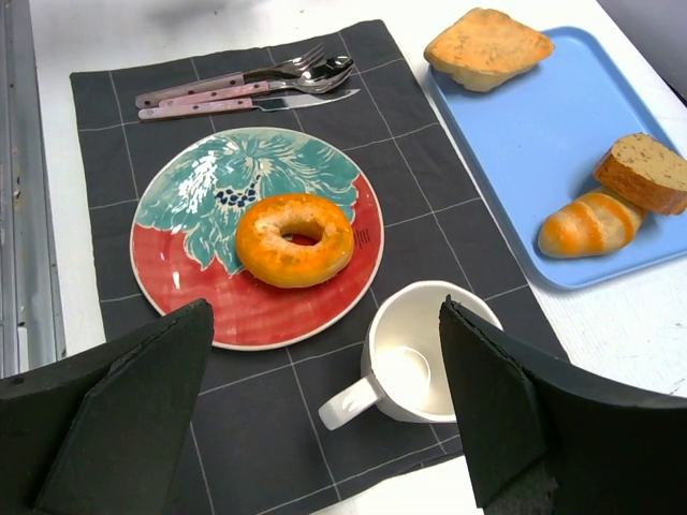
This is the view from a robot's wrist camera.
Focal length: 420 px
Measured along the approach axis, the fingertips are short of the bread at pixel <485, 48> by 374 millimetres.
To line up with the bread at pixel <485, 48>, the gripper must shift right.
